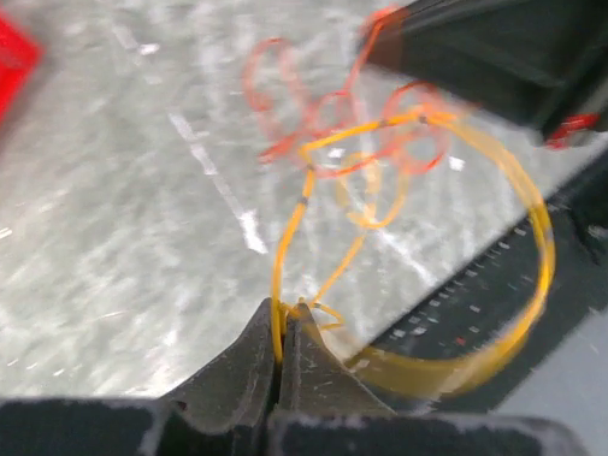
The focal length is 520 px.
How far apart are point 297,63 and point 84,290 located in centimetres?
20.8

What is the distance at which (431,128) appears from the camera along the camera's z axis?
1.343ft

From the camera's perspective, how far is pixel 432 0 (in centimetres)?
20.4

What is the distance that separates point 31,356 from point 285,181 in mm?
196

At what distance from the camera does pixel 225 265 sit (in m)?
0.353

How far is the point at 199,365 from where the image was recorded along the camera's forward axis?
0.347 meters

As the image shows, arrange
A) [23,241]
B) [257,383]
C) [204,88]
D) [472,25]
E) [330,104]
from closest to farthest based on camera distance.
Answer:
[257,383] < [472,25] < [23,241] < [204,88] < [330,104]

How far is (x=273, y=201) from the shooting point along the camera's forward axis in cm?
36.4

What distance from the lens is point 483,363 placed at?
430 millimetres

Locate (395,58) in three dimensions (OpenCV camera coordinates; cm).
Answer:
(3.7, -6.8, 21.2)

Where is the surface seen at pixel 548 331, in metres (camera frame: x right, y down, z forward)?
(0.217, 0.092, 0.453)

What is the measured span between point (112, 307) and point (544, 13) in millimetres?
280

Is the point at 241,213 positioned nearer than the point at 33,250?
No

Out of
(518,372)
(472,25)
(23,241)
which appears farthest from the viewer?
(518,372)

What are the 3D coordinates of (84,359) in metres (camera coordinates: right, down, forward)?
(-0.137, 0.082, 0.321)

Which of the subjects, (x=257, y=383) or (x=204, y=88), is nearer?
(x=257, y=383)

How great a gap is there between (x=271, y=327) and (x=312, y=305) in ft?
0.860

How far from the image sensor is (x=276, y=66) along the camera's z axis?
0.362 metres

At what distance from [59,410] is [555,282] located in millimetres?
488

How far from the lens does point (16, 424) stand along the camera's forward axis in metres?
0.033

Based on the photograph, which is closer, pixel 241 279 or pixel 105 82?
pixel 105 82

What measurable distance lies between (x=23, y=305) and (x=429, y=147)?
0.997ft

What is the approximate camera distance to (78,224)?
0.319 metres
